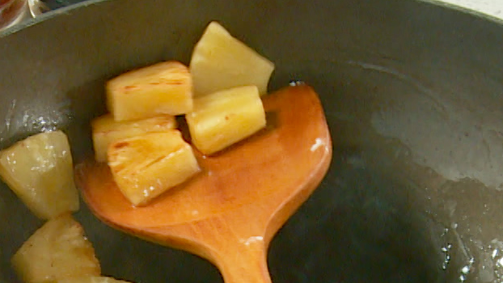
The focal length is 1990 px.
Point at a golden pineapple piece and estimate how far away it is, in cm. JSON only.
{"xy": [151, 164], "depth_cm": 74.2}
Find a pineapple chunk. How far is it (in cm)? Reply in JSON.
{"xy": [55, 254], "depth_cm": 75.2}
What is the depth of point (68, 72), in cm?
75.0
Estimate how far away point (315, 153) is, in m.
0.760
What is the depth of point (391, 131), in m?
0.790
